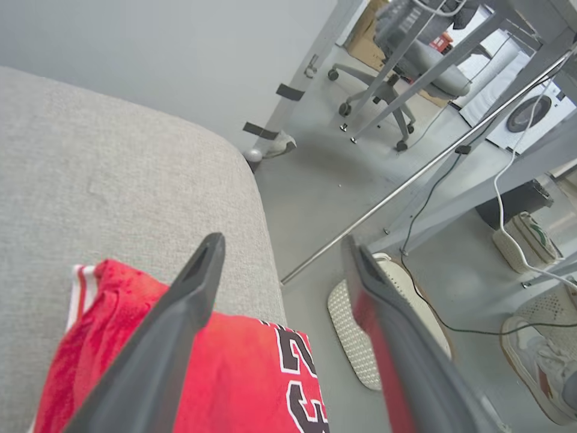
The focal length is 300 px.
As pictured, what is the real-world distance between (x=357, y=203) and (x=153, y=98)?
1033mm

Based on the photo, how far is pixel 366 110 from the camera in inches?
82.46

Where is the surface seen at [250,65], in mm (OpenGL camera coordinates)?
(-63, 246, -475)

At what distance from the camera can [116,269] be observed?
0.530 ft

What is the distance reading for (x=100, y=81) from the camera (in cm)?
45.1

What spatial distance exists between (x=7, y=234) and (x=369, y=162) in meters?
1.665

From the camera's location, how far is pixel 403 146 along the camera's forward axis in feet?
6.746

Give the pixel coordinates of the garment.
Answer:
[237, 373]

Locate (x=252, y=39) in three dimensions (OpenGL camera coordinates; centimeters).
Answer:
(-5.5, 26.9, -44.2)

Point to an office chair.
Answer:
(401,66)

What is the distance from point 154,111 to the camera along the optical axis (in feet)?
1.070

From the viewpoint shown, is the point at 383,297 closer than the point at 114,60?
Yes

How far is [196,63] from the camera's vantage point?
45.8cm

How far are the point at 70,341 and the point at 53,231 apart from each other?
0.092m

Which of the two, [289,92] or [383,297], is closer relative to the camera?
[383,297]

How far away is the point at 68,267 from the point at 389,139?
2083 millimetres

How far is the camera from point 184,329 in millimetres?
73

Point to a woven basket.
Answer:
(346, 325)

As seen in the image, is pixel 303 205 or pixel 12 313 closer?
pixel 12 313

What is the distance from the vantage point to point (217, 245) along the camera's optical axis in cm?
10.0
